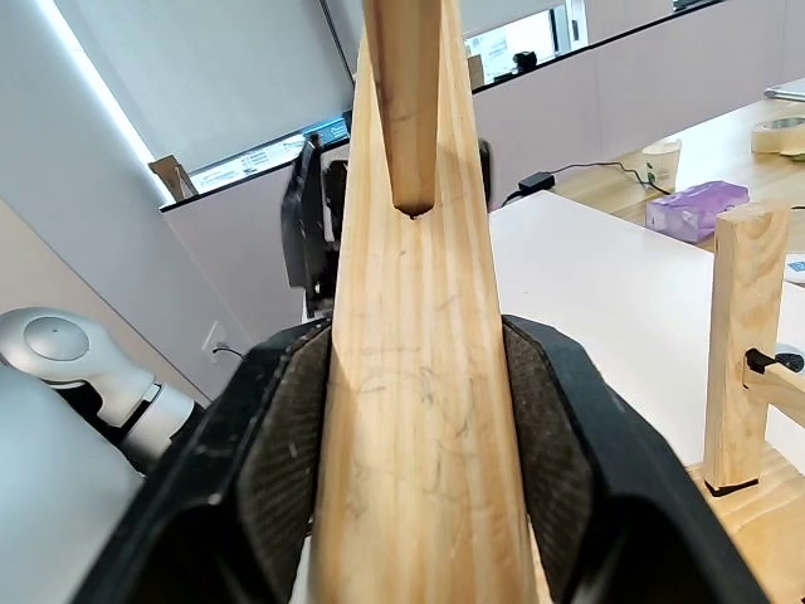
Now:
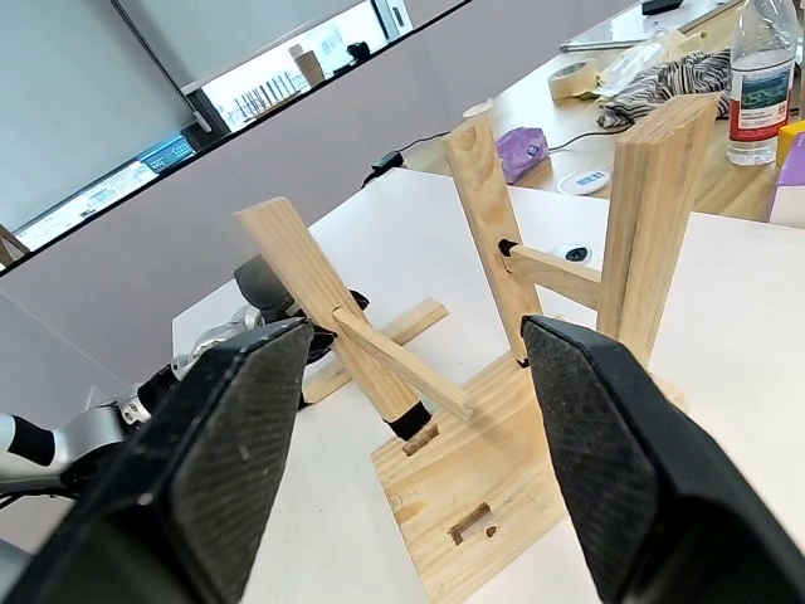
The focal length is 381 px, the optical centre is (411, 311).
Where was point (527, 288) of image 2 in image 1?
[759, 411]
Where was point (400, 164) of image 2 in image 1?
[550, 187]
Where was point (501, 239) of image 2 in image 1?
[750, 348]
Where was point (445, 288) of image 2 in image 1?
[597, 346]
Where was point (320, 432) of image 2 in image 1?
hidden
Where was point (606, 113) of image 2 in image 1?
out of view
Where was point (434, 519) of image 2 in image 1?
out of view
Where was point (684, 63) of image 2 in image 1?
out of view
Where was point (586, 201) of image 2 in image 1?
[800, 293]
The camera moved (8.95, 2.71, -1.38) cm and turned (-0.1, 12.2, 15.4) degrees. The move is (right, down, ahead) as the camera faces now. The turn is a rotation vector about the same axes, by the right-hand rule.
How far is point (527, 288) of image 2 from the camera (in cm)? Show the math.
Same point in image 1: (759, 411)
Lens distortion: small
Without the rotation = (759, 411) rotated by (0.1, -12.2, -15.4) degrees = (644, 324)
Parallax in x = 644 − 527 = 117 px
Pixels from centre = 644 − 411 = 233 px
Depth = (focal length × move right − pixels from centre × move ahead) / parallax = (381 × 8.95 − 233 × (-1.38)) / 117 = (3409.95 − (-321.54)) / 117 = 3731.49 / 117 = 31.9 cm
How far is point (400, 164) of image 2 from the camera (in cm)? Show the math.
Same point in image 1: (550, 187)
Lens distortion: small
Without the rotation = (550, 187) rotated by (0.1, -12.2, -15.4) degrees = (429, 171)
Parallax in x = 429 − 400 = 29 px
Pixels from centre = 429 − 411 = 18 px
Depth = (focal length × move right − pixels from centre × move ahead) / parallax = (381 × 8.95 − 18 × (-1.38)) / 29 = (3409.95 − (-24.84)) / 29 = 3434.79 / 29 = 118.4 cm
